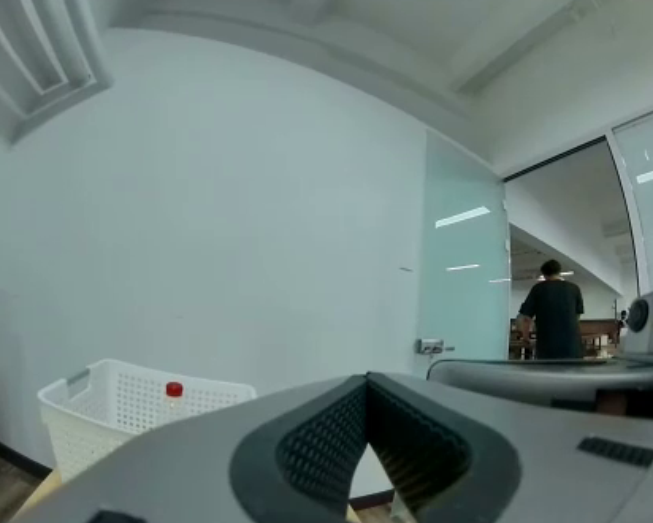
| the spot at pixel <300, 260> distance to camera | 1106 millimetres. |
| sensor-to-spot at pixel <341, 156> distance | 1243 millimetres. |
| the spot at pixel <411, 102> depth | 1706 millimetres. |
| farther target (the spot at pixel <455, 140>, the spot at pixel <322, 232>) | The spot at pixel <455, 140>. |
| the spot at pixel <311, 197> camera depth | 1160 millimetres. |
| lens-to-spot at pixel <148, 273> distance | 901 millimetres. |
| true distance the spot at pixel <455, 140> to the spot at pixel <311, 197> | 1626 millimetres. |
